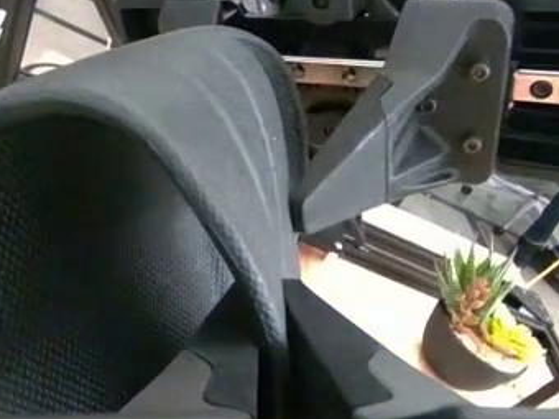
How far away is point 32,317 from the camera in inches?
4.79

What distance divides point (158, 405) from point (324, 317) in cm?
3.6

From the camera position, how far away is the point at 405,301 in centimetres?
64.0

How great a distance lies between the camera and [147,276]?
0.14m

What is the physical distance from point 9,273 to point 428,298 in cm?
60.7

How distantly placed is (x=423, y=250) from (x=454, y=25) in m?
0.57

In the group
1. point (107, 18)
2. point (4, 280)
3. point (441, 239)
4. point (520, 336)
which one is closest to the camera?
point (4, 280)

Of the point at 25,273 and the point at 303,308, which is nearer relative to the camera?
the point at 303,308

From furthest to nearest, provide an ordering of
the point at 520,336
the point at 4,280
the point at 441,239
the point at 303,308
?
the point at 441,239
the point at 520,336
the point at 4,280
the point at 303,308

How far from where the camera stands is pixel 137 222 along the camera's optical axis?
137mm

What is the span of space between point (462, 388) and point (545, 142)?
42.4 cm

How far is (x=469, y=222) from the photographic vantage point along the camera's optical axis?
317.6 centimetres

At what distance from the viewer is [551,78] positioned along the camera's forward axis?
186 millimetres

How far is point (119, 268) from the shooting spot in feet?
0.44

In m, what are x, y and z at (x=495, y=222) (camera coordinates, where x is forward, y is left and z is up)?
(3.370, -1.293, -0.080)

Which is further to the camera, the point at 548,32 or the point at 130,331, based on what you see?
the point at 548,32

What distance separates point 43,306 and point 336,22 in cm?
14.3

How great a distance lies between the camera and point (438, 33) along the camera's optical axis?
0.17 meters

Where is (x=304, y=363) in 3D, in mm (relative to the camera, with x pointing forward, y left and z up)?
(78, -3, -22)

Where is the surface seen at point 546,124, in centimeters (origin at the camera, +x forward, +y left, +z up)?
(19.3, -9.1, 2.9)

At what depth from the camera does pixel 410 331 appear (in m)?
0.60

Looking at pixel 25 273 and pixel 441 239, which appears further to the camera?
pixel 441 239

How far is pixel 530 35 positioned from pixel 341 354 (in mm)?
161
